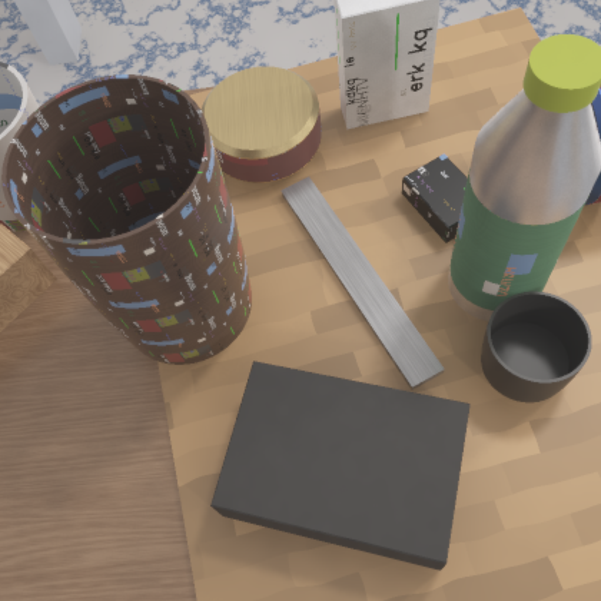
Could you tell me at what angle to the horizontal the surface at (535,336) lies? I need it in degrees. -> 0
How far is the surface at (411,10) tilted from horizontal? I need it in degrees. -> 89
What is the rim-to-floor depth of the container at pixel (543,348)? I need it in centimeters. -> 3.5
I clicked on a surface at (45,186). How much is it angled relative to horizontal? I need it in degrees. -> 90
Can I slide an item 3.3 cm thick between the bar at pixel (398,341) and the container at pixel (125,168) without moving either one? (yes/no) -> yes
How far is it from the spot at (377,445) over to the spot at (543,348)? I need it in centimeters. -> 12.5
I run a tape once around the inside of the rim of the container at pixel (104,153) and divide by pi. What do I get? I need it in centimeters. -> 9.5
